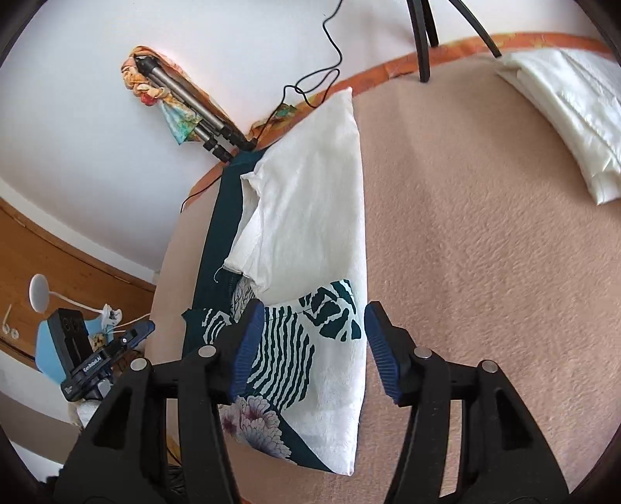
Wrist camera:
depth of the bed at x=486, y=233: 128 mm
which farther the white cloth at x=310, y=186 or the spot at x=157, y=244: the spot at x=157, y=244
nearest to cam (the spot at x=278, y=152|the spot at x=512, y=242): the spot at x=512, y=242
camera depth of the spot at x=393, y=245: 172 mm
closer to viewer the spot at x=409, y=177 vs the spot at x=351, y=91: the spot at x=409, y=177
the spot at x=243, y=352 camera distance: 83 mm
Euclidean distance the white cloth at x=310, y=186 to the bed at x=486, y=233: 169 mm
